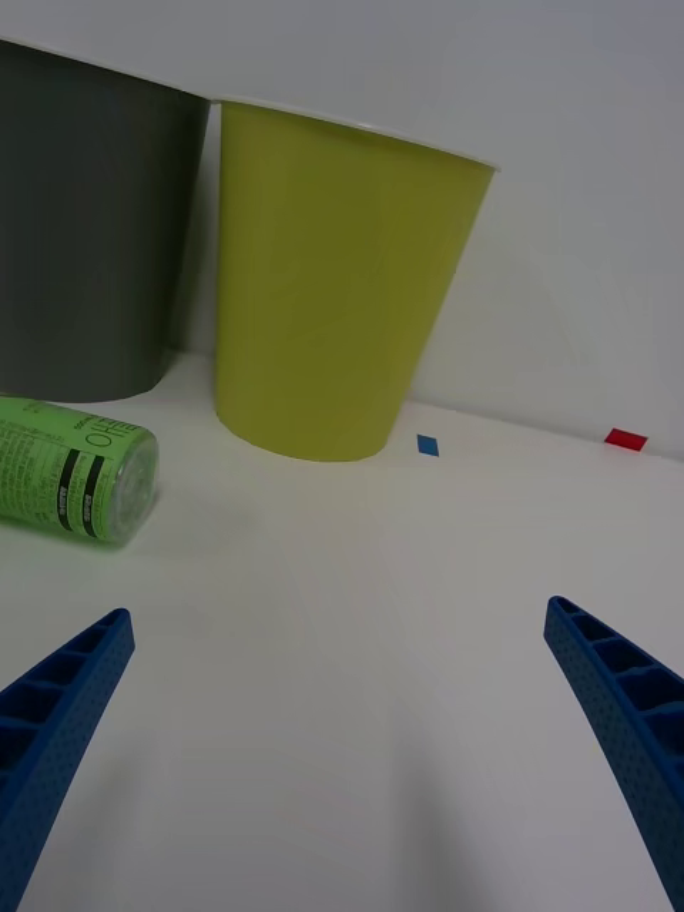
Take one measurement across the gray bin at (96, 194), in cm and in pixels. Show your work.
Physical size: about 22.6 cm
Edges: (104, 70), (104, 399)
Size in the image = 399 - 70 = 329 px
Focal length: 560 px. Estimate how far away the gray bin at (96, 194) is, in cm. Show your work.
Depth = focal length * physical size / size in the image = 560 * 22.6 / 329 = 38.5 cm
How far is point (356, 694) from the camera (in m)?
0.256
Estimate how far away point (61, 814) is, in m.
0.187
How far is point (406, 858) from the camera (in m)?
0.199
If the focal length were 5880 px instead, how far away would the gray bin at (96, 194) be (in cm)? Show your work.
Depth = focal length * physical size / size in the image = 5880 * 22.6 / 329 = 403.9 cm
